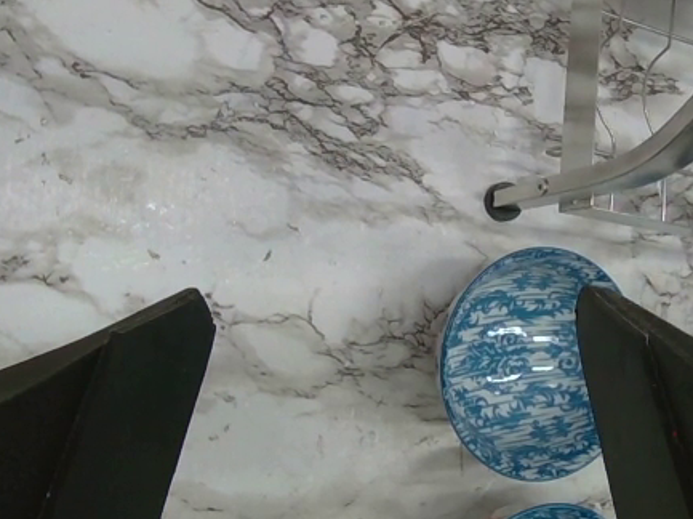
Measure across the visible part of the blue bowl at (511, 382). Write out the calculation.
Actual span ≈ 11.6 cm
Edges: (510, 477), (537, 249)
Apparent span = √((537 - 510)² + (477 - 249)²) = 230 px
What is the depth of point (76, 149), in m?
0.30
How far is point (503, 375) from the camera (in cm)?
36.3
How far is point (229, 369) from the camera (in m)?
0.32
